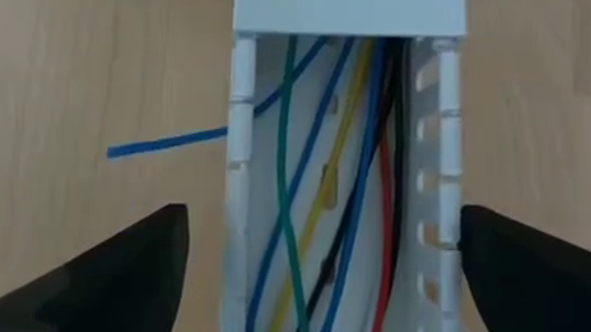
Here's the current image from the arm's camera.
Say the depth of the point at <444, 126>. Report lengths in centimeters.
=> About 10.9 cm.
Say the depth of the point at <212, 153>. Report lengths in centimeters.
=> About 15.0 cm.
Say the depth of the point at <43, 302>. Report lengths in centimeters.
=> About 6.3 cm.
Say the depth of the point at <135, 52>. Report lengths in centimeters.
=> About 15.0 cm.
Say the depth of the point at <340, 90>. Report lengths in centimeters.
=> About 14.6 cm.
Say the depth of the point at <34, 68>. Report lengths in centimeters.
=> About 14.9 cm.
